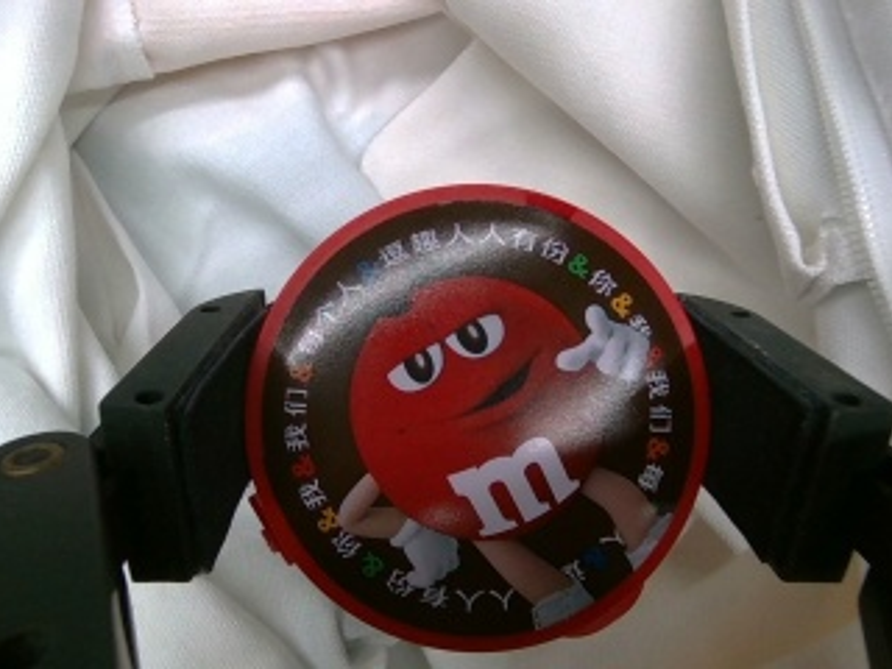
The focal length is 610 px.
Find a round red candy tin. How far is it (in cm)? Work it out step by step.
Location: (480, 391)
Edge pixels: (249, 418), (706, 418)
Size in pixels = 706 - 249 = 457 px
Real size ~ 6.4 cm
Distance = focal length * real size / size in pixels = 610 * 6.4 / 457 = 8.5 cm
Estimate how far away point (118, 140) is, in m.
0.185
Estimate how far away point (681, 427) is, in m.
0.085
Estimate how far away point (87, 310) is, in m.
0.159
